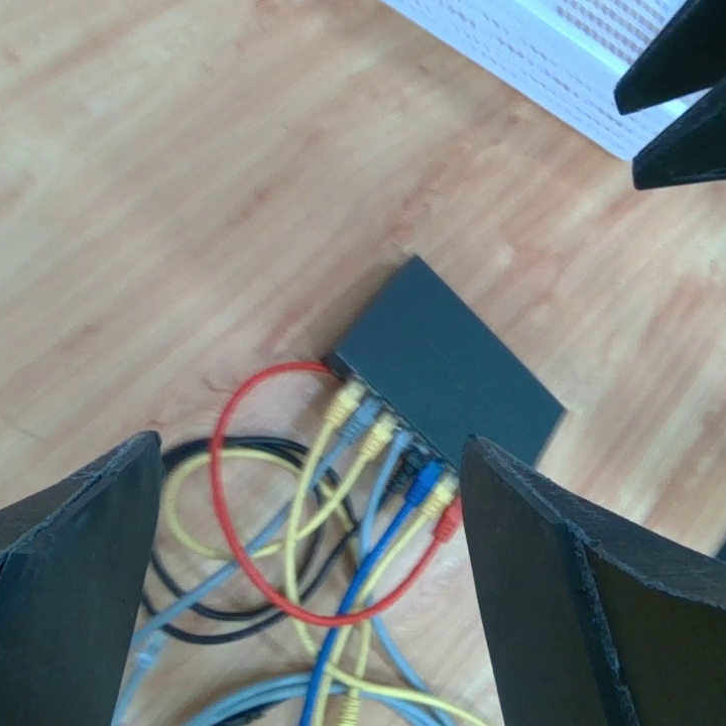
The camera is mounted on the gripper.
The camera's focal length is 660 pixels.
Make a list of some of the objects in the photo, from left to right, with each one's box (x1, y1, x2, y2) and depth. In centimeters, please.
1. black cable: [141, 437, 358, 645]; 42.6 cm
2. black cable: [151, 437, 338, 622]; 42.6 cm
3. blue ethernet cable: [298, 461, 443, 726]; 41.9 cm
4. black cable: [379, 446, 431, 508]; 42.1 cm

